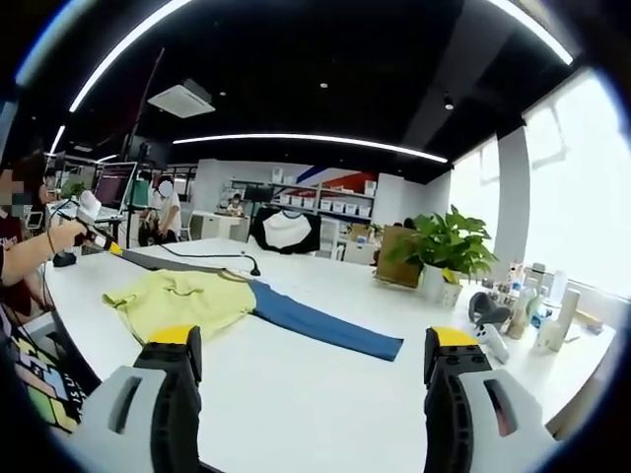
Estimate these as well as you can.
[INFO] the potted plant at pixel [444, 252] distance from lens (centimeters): 60.4
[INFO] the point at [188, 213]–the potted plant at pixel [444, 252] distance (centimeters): 303.3
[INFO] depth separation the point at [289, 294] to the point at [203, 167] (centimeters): 506.8
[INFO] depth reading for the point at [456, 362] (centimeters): 6.1
